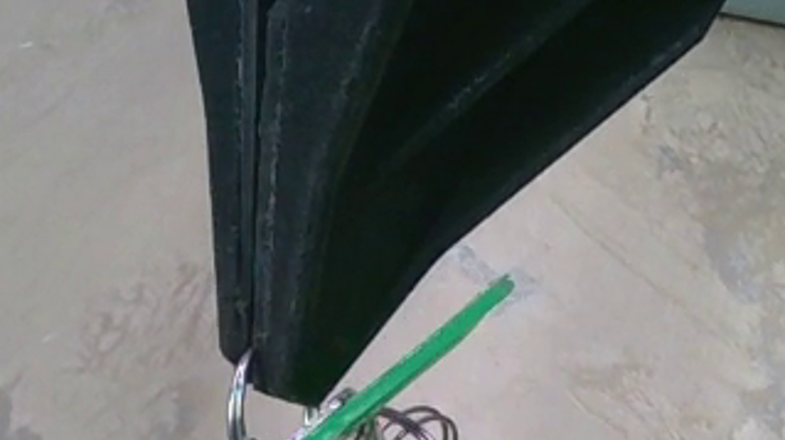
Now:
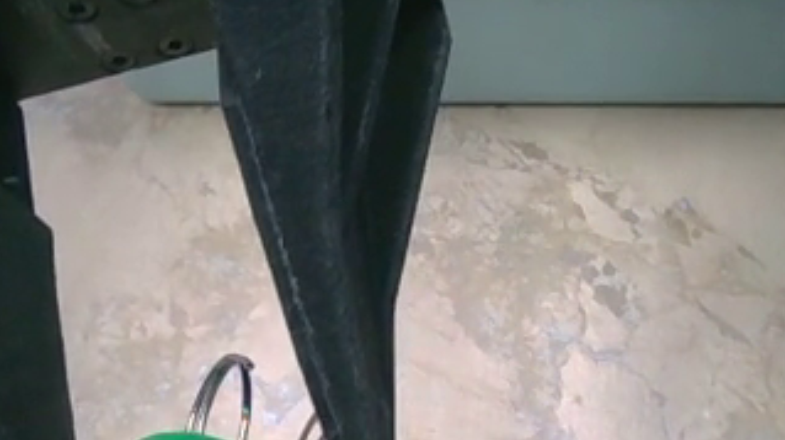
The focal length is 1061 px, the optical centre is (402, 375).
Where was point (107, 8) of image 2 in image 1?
moved
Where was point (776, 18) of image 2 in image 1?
out of view
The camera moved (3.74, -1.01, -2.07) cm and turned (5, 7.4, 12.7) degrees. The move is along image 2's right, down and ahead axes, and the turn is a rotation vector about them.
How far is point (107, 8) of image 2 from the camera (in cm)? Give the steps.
Same point in image 1: it moved, so can't triangulate
Depth by eye ~ 16.0 cm
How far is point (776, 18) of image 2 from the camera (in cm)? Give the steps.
Same point in image 1: out of view, so can't triangulate
Depth by eye ~ 53.8 cm
